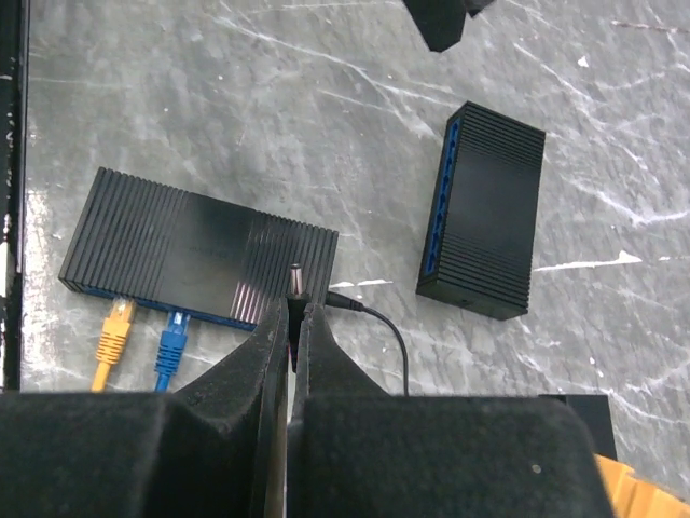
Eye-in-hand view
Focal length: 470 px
The range from the camera to the spot at pixel (x=635, y=56) is 44.3 cm.
Along the camera's viewing axis, the spot at pixel (x=55, y=171) is 26.5 cm out.
The spot at pixel (x=141, y=33) and the spot at pixel (x=468, y=123) are 23.1 cm apart.
The Euclidean distance from the spot at pixel (x=326, y=256) to the spot at pixel (x=635, y=56) measures 37.5 cm.
